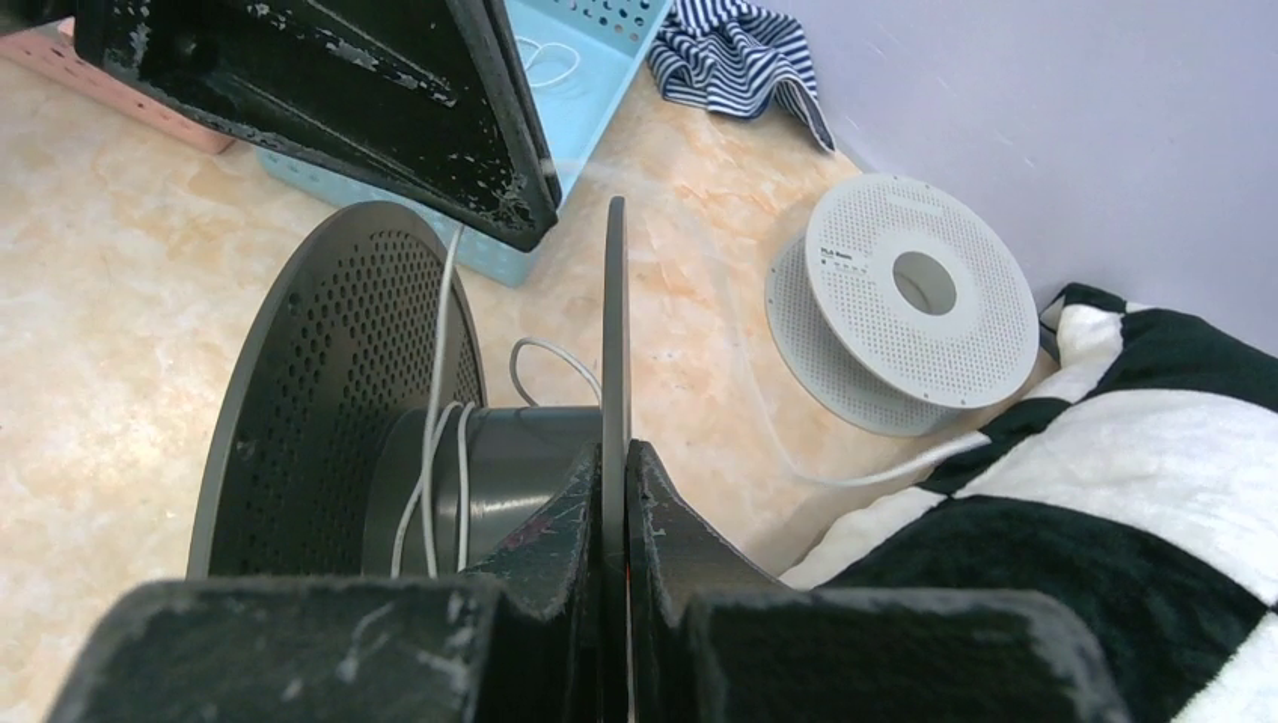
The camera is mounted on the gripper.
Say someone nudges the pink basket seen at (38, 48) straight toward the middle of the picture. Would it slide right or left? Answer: Right.
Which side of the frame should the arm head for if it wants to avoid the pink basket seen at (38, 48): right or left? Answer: Right.
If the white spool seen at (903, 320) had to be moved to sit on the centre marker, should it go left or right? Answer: Left.
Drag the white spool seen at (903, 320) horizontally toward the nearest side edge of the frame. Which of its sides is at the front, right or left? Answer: Right.
